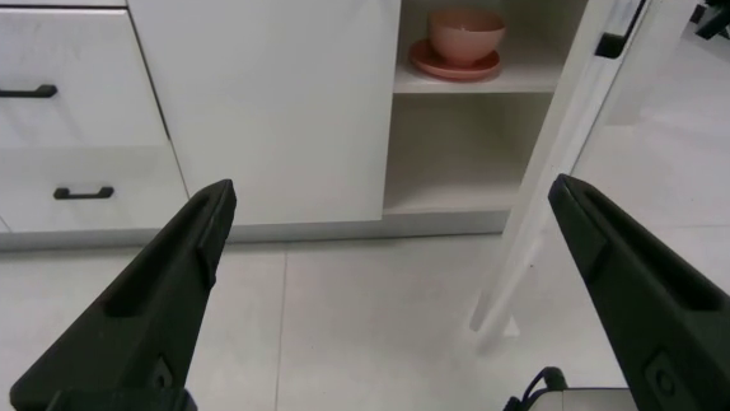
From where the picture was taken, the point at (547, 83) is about 76.9 cm away.
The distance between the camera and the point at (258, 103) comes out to 70.5 cm.
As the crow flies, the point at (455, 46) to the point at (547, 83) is 18.3 cm.
